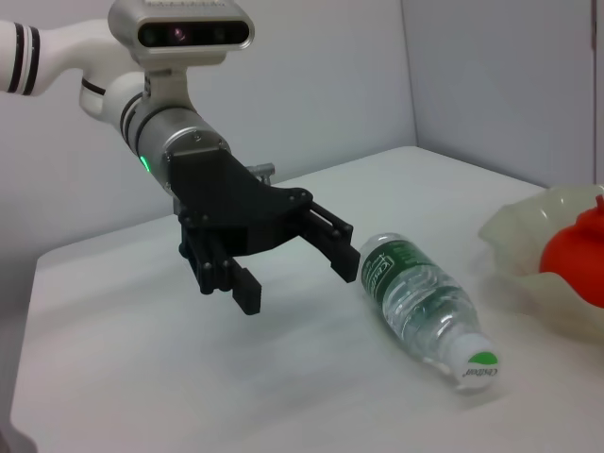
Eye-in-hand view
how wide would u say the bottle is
2.4 inches
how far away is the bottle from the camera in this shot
16.2 inches
